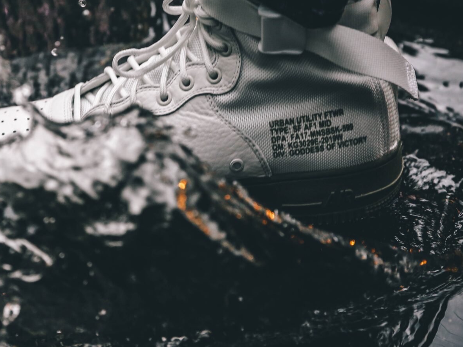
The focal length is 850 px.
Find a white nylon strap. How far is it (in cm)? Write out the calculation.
Pixel: (316, 39)
Endpoints: (201, 5), (412, 65)
Size in pixels = sqrt((412 - 201)**2 + (65 - 5)**2) = 219 px
True size ~ 14.0 cm
Depth = focal length * true size / size in pixels = 850 * 14.0 / 219 = 54.3 cm
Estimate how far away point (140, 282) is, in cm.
51.0
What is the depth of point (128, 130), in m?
0.50
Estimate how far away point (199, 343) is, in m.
0.54
